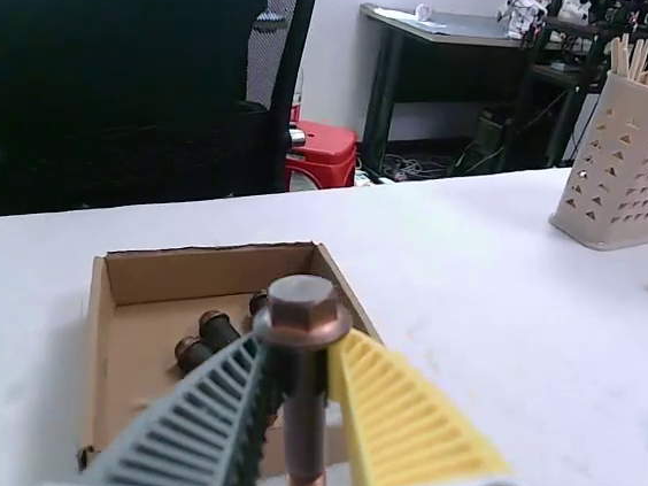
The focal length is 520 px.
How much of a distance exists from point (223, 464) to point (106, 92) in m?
0.706

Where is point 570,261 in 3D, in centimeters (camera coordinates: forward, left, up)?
(51.7, -24.4, -1.8)

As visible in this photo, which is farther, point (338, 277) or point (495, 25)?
point (495, 25)

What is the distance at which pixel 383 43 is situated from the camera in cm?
213.6

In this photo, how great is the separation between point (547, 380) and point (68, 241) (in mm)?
403

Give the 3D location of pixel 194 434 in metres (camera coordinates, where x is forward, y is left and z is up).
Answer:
(0.087, 0.022, -0.032)

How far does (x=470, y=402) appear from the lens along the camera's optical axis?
0.331 metres

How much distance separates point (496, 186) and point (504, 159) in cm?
151.0

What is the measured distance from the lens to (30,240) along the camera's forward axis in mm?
455

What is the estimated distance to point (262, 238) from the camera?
1.641 feet

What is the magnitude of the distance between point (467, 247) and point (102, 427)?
0.375 meters

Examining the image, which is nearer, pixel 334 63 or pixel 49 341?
pixel 49 341

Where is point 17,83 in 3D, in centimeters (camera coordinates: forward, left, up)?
(64.4, 38.2, 19.9)

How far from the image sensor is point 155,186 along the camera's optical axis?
0.778m

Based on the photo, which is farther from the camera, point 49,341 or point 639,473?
point 49,341

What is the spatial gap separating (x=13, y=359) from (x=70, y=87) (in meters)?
0.456

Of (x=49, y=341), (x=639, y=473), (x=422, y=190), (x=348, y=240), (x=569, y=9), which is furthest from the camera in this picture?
(x=569, y=9)

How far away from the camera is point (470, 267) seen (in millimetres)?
489

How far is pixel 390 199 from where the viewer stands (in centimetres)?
61.9

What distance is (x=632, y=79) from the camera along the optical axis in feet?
1.637

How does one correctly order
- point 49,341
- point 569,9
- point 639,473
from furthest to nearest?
point 569,9 → point 49,341 → point 639,473

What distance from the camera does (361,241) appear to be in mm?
513

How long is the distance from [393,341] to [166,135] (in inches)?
20.56
